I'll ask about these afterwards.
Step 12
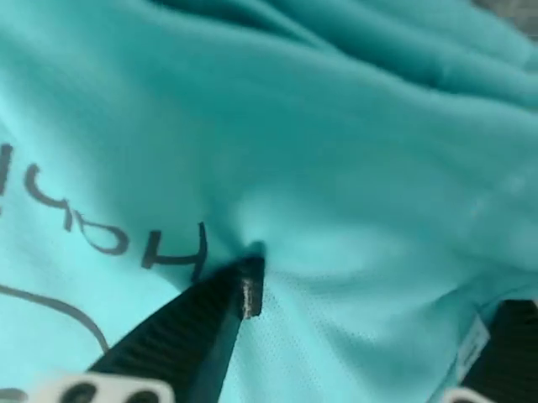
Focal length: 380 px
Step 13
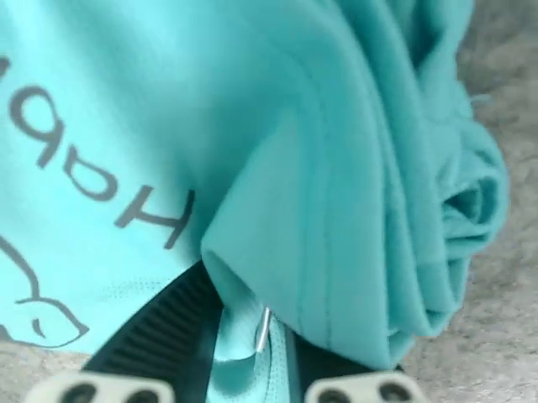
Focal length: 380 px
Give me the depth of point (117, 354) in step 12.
3.3 inches, roughly.
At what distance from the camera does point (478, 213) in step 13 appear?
Its depth is about 4.1 inches.
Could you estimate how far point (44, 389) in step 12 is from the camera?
I'd say 2.7 inches.
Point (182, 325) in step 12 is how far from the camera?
That's 3.8 inches.
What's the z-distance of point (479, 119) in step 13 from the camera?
3.6 inches.
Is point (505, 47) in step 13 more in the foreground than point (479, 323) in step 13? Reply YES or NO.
YES
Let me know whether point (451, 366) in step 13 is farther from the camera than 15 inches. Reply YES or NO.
NO
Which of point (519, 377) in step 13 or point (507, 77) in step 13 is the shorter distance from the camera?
Point (507, 77) in step 13, by the look of it.
